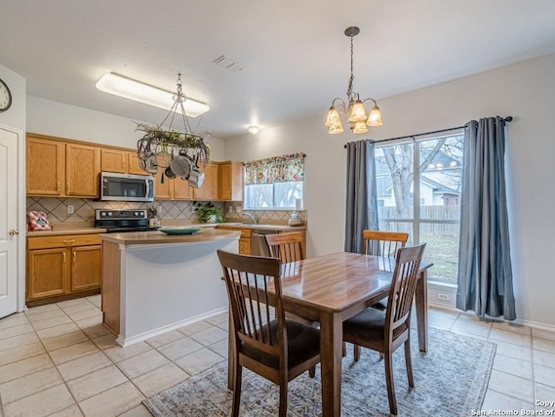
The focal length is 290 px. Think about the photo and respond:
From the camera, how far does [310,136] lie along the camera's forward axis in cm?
458

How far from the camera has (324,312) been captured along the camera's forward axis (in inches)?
55.3

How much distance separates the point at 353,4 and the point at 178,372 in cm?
293

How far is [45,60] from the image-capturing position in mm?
2907

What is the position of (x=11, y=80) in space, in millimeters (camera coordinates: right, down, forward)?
(-2851, -1370, 3174)

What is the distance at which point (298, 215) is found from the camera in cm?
475

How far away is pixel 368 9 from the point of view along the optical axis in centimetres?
210

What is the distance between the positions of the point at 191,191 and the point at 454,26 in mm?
4449

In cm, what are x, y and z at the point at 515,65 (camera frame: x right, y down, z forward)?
(240, -144, 287)

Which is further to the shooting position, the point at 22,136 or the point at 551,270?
the point at 22,136

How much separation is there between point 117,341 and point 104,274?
26.7 inches

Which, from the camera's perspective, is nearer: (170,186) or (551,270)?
(551,270)

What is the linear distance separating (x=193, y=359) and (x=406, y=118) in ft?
11.5

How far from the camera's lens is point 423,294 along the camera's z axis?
2.32 meters

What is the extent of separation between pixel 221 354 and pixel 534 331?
9.53ft

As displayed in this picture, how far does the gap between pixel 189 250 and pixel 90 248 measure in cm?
181

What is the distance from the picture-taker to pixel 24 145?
3.38 m

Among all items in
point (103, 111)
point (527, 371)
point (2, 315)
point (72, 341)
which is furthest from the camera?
point (103, 111)

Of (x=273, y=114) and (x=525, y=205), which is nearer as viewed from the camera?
(x=525, y=205)

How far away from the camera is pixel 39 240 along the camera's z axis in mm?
3497

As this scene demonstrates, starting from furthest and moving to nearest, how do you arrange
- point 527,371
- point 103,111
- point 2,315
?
point 103,111 > point 2,315 > point 527,371

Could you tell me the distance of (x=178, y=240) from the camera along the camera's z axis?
8.79 feet

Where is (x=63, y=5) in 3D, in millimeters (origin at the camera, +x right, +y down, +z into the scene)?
(-1531, -1456, 2116)
